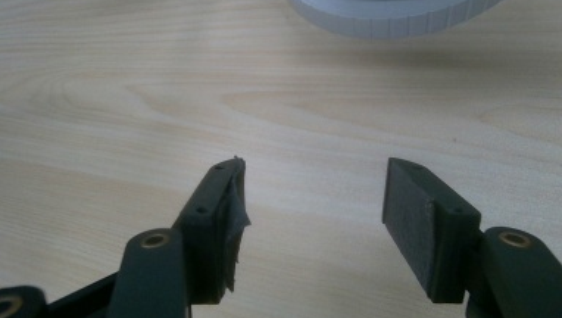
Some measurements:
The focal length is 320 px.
The spot at pixel (x=246, y=278) — depth?
A) 9.6 cm
B) 26.2 cm
C) 15.9 cm
C)
does the spot at pixel (x=333, y=302) sit closer to the lens than the spot at pixel (x=499, y=2) does
A) Yes
B) No
A)
Depth estimate for the spot at pixel (x=274, y=18), please.
A) 11.7 cm
B) 21.8 cm
C) 3.4 cm
D) 6.3 cm
B)
Estimate the camera's range to the spot at pixel (x=528, y=77).
A) 21.4 cm
B) 15.2 cm
B)
